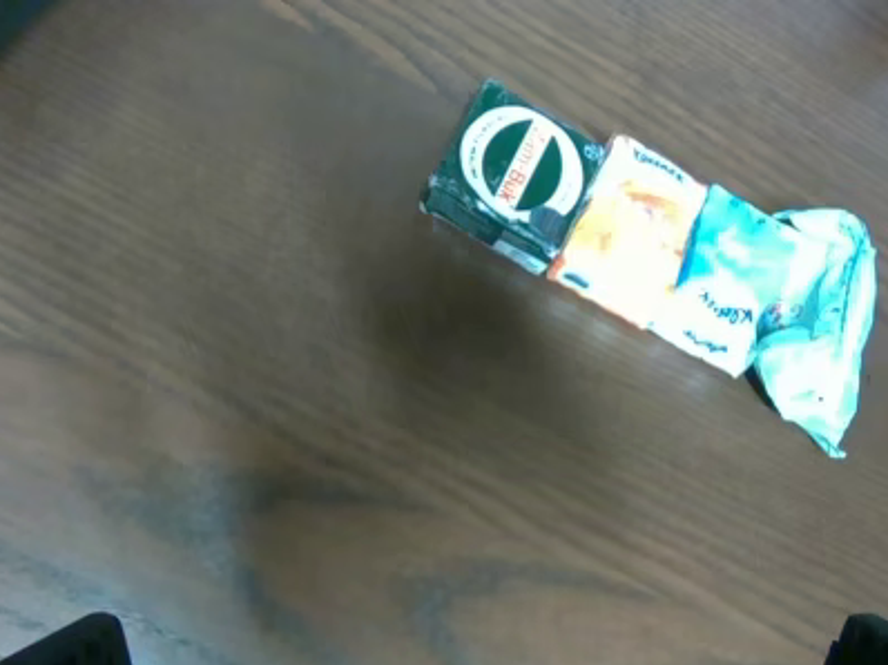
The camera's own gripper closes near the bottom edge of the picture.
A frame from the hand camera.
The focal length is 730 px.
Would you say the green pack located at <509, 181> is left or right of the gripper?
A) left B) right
B) right

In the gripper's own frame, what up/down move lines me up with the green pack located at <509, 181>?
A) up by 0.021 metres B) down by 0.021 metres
A) up by 0.021 metres

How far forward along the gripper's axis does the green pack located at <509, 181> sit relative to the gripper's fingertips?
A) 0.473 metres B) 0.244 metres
B) 0.244 metres

